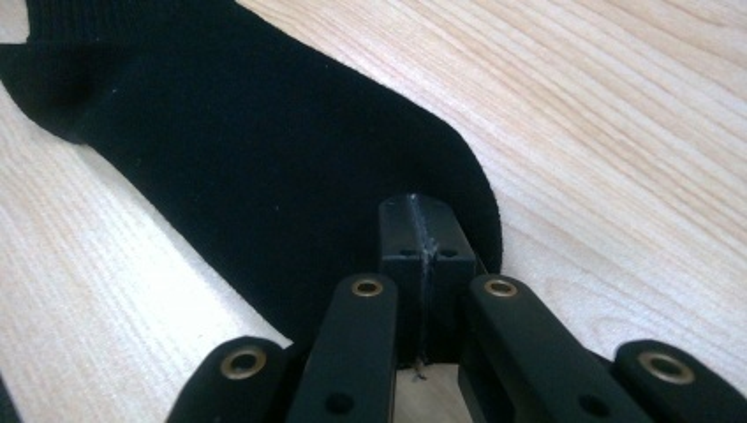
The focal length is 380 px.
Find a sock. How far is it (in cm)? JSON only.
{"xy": [265, 145], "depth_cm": 11.4}
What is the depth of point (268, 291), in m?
0.091
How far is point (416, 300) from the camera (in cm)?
7.9
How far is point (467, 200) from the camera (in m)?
0.098
